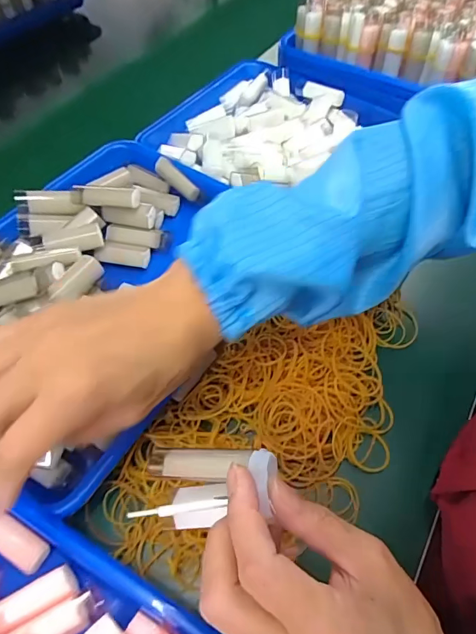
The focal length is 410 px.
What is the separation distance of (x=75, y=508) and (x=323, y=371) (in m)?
0.20

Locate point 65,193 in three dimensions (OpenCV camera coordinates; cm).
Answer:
(-16.3, -11.4, 41.4)

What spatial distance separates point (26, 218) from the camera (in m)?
0.41

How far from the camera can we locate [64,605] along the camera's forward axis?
239mm

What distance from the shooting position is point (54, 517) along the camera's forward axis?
26.1 cm

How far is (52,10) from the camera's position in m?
0.70

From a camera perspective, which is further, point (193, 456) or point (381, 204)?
point (381, 204)

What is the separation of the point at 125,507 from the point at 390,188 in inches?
10.83

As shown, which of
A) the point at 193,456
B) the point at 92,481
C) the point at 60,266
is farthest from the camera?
the point at 60,266

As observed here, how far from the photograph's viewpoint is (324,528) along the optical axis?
0.612 ft

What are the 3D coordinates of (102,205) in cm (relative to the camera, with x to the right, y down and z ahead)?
(-12.5, -10.1, 40.3)

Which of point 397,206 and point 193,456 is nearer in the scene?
point 193,456

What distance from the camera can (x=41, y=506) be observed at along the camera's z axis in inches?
10.35

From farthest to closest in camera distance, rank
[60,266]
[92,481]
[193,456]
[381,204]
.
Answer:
[60,266] → [92,481] → [381,204] → [193,456]

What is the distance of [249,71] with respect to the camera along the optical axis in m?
0.58

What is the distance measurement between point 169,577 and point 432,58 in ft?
1.97

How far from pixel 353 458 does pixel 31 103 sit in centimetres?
78.2

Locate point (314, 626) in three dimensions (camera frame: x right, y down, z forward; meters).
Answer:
(0.030, 0.122, 0.146)

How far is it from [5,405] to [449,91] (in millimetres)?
289

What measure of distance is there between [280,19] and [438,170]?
5.026 feet

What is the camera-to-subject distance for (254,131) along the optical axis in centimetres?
47.8

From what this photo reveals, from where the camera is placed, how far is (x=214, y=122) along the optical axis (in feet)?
1.57
